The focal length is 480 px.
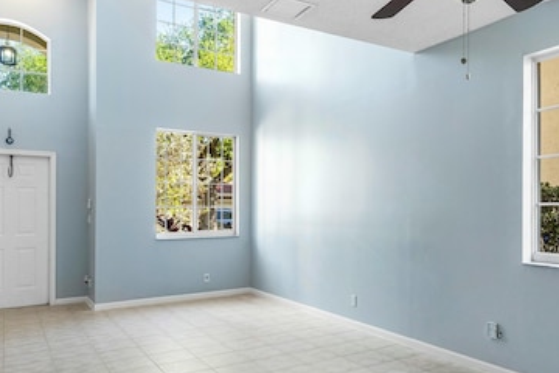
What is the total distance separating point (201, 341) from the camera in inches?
188

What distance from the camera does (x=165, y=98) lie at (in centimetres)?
694

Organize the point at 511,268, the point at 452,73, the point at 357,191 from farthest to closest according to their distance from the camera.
the point at 357,191, the point at 452,73, the point at 511,268

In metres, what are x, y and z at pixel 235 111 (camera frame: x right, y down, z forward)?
(-0.61, -1.09, 7.40)

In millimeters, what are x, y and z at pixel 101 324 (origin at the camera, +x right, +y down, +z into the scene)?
(-1948, 1550, 5636)

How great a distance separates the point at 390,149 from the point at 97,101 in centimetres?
385

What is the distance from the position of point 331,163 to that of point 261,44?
2.58m

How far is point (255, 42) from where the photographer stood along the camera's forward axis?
7459 mm

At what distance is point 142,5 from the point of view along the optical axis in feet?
22.5

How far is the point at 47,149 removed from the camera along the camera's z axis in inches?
271

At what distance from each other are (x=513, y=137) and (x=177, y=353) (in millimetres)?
3373

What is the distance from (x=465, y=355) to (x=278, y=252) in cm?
331

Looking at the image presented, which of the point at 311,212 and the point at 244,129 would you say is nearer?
the point at 311,212

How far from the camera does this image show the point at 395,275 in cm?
455

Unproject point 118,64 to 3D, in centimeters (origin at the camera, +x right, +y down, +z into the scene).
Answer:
(-201, -154, 667)

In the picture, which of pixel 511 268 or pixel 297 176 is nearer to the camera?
pixel 511 268

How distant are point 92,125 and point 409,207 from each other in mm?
4367

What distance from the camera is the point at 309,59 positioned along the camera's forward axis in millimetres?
6055

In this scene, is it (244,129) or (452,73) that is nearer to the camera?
(452,73)

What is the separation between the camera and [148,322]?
565 centimetres

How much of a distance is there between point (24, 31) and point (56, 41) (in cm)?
39

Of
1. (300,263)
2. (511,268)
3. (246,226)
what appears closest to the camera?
(511,268)

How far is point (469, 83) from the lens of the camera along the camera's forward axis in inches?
150
